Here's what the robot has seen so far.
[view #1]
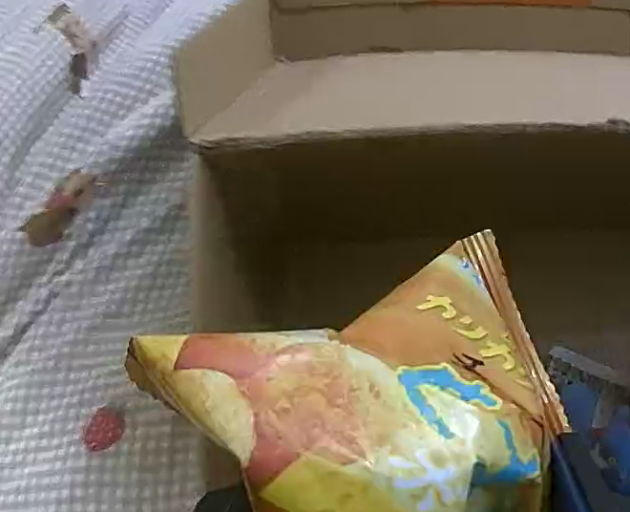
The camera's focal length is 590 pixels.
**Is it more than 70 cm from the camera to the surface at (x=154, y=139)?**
nope

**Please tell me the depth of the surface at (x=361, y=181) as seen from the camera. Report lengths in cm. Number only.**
19.2

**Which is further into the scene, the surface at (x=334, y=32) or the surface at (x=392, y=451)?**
surface at (x=334, y=32)

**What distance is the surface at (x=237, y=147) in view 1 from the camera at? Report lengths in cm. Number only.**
16.5

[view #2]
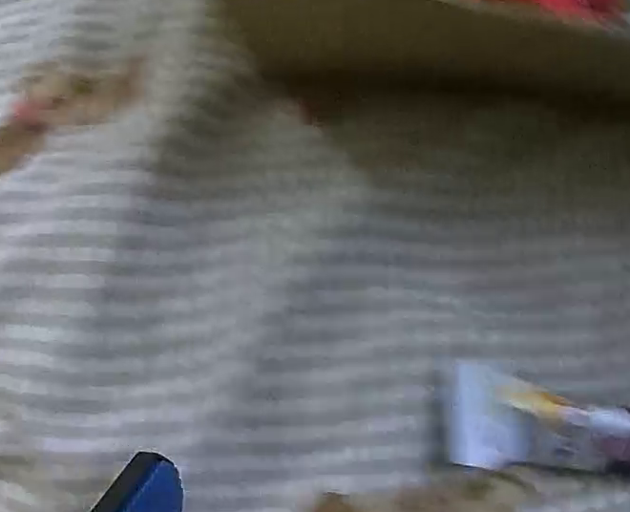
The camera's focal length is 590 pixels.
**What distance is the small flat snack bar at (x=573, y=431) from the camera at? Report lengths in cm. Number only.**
13.9

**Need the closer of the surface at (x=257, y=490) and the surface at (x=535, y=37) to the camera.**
surface at (x=535, y=37)

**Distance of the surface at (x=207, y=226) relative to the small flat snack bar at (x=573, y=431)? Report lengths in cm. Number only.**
11.6

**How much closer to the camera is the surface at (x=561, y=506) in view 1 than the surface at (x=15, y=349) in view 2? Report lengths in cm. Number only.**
6.5

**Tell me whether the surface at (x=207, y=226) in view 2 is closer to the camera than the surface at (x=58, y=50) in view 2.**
yep

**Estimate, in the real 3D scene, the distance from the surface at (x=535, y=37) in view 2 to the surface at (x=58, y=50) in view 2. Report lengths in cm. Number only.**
16.8

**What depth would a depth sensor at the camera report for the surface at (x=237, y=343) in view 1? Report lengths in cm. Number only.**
9.3

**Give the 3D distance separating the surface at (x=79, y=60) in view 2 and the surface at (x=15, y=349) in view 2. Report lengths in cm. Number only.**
10.4

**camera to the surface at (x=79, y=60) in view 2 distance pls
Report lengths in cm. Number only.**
19.6

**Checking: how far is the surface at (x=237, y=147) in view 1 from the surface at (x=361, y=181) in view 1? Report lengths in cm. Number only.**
4.6

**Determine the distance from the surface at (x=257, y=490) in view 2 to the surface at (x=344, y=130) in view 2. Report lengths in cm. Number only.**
10.8

